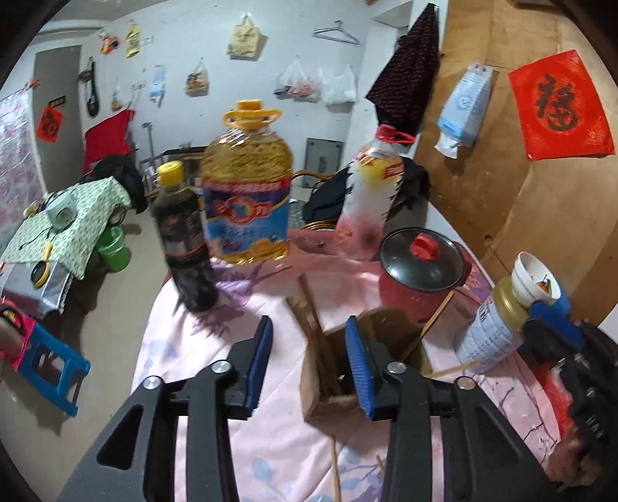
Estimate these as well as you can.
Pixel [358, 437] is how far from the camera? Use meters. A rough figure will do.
Around 0.28 meters.
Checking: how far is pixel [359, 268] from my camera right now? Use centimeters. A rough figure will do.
Around 51 centimeters.
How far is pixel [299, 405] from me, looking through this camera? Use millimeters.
Around 309 millimeters.
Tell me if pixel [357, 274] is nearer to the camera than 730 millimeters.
Yep.
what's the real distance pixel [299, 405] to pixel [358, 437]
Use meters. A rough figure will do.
Around 0.10 meters.
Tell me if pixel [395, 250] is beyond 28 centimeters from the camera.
Yep.
